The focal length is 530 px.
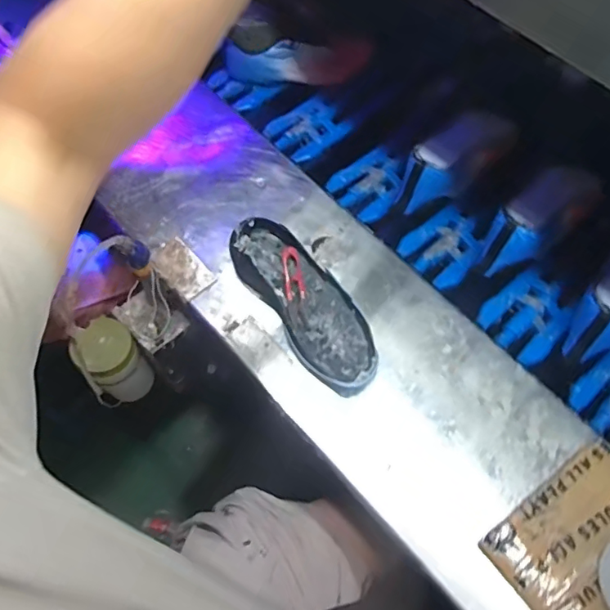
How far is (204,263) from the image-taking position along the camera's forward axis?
675 millimetres

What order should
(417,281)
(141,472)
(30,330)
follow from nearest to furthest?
1. (30,330)
2. (417,281)
3. (141,472)

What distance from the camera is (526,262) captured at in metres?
0.670

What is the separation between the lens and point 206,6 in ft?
1.052

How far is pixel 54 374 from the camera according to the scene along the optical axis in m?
1.394

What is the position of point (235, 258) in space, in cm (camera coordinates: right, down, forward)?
(-8.3, -5.6, 63.7)

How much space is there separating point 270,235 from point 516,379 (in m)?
0.340

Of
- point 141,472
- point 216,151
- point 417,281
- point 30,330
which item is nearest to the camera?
point 30,330

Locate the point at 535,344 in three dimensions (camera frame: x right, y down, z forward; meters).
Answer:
(0.293, 0.051, 0.672)

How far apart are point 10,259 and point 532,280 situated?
2.080 ft

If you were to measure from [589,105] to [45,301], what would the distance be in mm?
889

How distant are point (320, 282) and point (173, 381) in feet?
1.015

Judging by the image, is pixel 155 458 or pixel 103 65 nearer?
pixel 103 65

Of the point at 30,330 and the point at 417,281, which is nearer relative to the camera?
the point at 30,330

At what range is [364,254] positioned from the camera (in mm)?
682

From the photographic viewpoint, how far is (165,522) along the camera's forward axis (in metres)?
0.895

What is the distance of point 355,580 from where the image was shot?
26.56 inches

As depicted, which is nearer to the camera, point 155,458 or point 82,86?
point 82,86

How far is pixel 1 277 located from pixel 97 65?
13.1 centimetres

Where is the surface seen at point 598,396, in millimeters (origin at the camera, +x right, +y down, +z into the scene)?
(356, 112, 640)

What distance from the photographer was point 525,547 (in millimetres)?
525

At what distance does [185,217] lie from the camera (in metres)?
0.707

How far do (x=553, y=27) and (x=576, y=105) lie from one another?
12.7 cm
